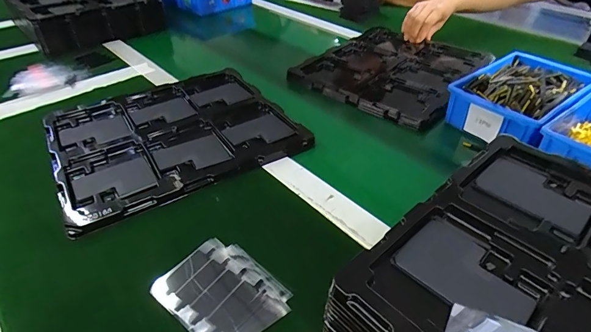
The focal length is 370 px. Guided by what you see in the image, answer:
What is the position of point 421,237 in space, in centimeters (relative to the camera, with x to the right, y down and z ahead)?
(10.4, 5.9, 30.2)

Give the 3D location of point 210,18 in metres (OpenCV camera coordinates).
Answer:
(-0.247, -0.431, 1.070)

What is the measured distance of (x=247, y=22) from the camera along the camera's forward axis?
1156 mm

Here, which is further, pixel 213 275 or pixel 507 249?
pixel 213 275

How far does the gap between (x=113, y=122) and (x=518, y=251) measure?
1.851 ft

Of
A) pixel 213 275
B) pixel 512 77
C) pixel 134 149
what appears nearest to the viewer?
pixel 213 275

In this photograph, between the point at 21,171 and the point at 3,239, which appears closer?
the point at 3,239

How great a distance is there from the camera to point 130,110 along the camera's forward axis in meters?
0.602

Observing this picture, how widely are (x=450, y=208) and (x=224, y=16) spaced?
0.980 metres

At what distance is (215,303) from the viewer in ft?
1.106

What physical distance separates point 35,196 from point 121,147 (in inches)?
5.08

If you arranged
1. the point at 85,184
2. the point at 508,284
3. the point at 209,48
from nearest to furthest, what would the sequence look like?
1. the point at 508,284
2. the point at 85,184
3. the point at 209,48

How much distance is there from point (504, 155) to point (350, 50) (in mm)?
515

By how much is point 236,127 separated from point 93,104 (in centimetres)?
25.5

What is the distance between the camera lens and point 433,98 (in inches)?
25.10

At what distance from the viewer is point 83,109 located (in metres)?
0.594

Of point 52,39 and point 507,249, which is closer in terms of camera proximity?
point 507,249

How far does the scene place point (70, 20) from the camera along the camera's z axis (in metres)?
0.788

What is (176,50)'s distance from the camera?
1.079 m

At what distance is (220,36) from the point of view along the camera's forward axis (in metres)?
1.147

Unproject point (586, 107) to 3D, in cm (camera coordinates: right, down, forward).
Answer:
(45.5, -9.1, 57.3)

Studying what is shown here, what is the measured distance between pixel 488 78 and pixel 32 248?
669mm

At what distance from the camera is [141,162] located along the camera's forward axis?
50.3 cm
